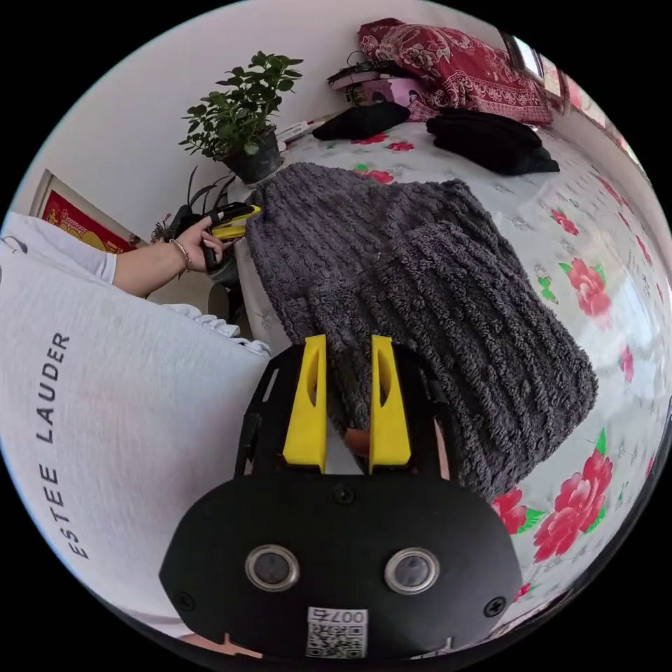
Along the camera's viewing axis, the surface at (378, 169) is 36.0 cm out.
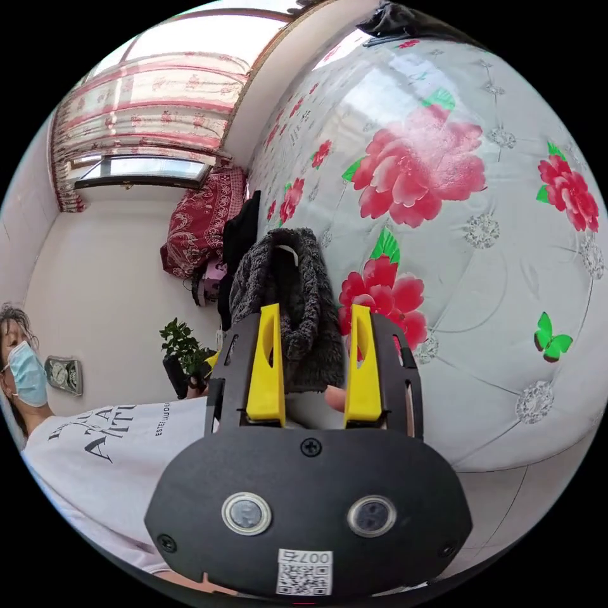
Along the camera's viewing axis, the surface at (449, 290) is 11.5 cm out.
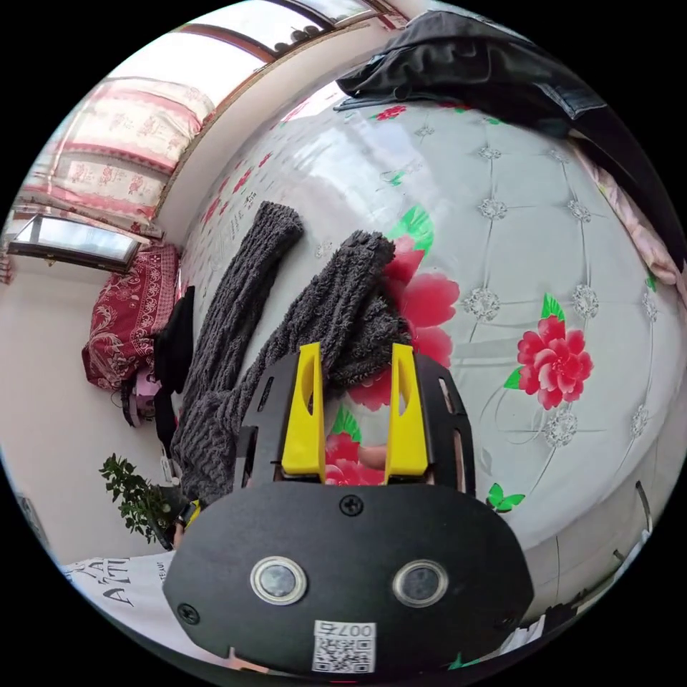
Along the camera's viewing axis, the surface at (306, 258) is 27.1 cm out.
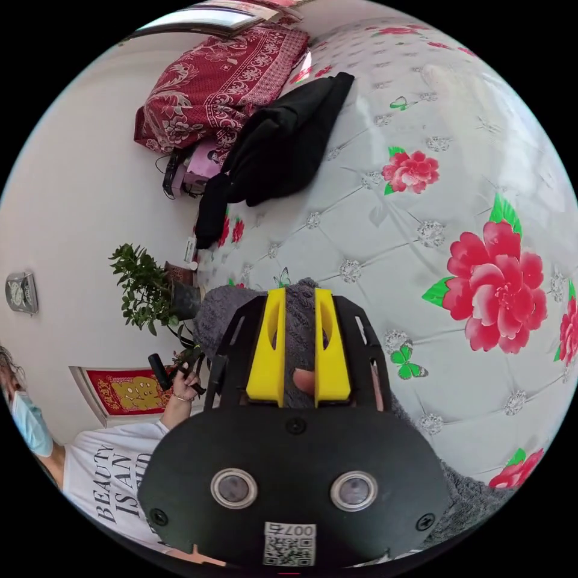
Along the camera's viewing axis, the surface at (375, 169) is 17.4 cm out.
